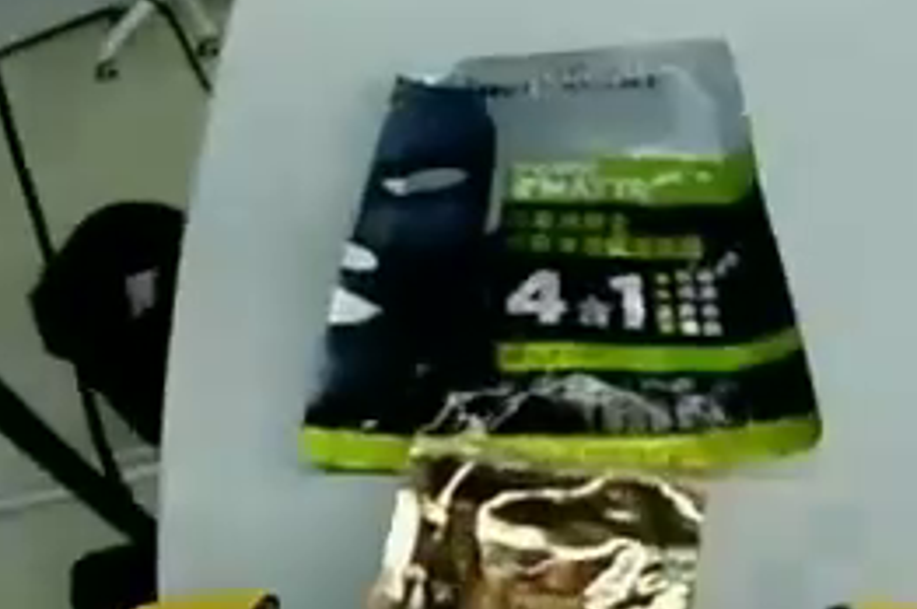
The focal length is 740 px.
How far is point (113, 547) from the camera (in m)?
0.820
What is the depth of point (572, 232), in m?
0.198
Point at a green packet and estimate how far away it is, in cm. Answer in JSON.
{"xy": [565, 278], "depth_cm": 18.8}
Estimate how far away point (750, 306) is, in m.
0.176
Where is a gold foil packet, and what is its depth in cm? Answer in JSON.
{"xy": [533, 596], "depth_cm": 13.8}
